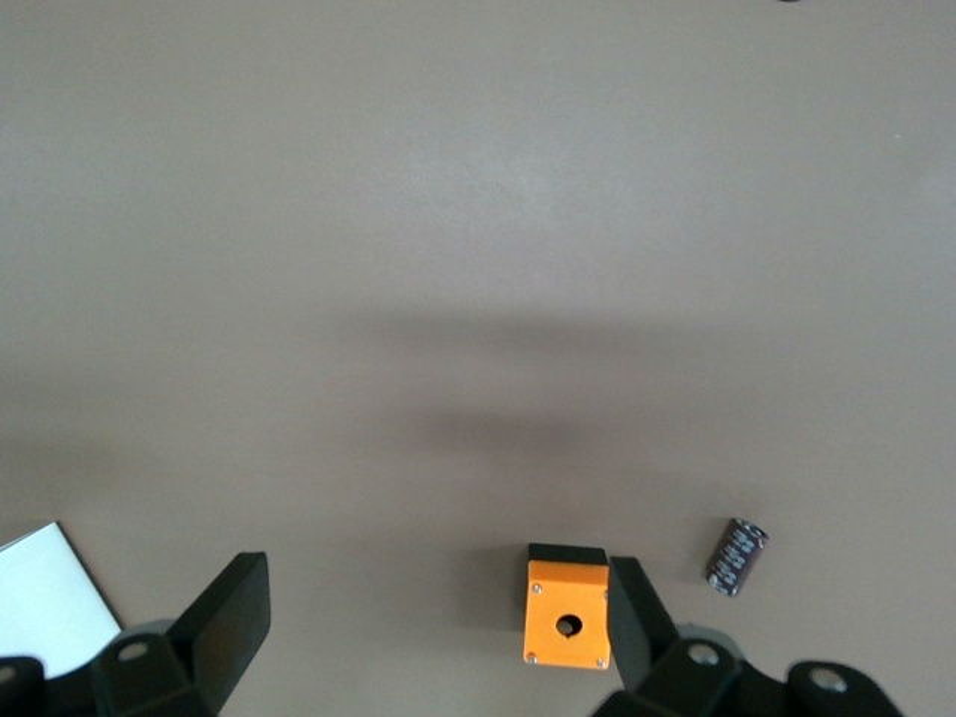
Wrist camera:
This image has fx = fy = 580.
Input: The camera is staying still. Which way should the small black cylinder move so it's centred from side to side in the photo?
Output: left
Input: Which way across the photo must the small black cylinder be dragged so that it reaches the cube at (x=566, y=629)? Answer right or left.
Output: left
